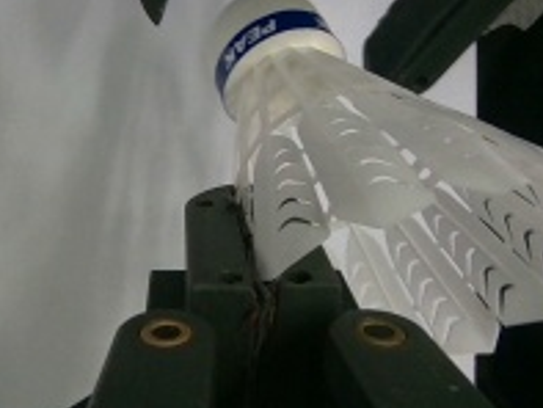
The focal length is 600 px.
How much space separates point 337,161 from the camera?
0.264 feet

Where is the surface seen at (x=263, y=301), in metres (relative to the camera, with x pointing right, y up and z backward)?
(-0.001, -0.014, -0.084)

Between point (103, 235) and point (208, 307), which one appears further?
point (103, 235)

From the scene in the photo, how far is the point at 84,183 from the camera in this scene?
0.18 m

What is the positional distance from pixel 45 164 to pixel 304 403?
126mm

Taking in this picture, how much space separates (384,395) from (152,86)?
0.508ft

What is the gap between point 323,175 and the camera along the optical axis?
0.08 meters

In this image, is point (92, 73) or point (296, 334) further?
point (92, 73)

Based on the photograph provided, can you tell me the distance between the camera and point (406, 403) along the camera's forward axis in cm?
6.4

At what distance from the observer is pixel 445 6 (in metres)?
0.12

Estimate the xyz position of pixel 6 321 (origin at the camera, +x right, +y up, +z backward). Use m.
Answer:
(-0.076, -0.034, -0.163)

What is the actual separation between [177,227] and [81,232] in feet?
0.10

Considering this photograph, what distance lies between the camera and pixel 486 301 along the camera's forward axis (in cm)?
9.7

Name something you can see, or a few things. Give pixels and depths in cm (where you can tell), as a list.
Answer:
- shuttlecock [367, 188]: 7.9 cm
- blue band [265, 31]

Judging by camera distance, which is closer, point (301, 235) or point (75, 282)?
point (301, 235)

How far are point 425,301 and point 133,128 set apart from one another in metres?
0.12

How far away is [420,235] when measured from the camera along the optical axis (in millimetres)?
104

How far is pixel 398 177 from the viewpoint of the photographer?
0.08 m
